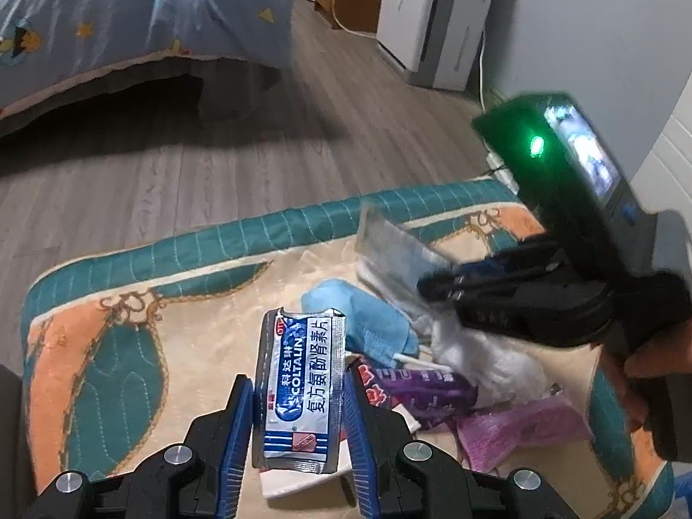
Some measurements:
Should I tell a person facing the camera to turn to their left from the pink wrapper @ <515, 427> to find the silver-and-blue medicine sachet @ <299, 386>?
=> no
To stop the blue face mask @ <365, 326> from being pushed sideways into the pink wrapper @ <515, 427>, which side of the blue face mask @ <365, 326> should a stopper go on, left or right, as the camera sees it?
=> right
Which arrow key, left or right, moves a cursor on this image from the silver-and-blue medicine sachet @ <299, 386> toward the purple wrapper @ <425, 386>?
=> right
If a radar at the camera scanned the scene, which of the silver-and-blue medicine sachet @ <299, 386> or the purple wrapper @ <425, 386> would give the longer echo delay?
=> the purple wrapper
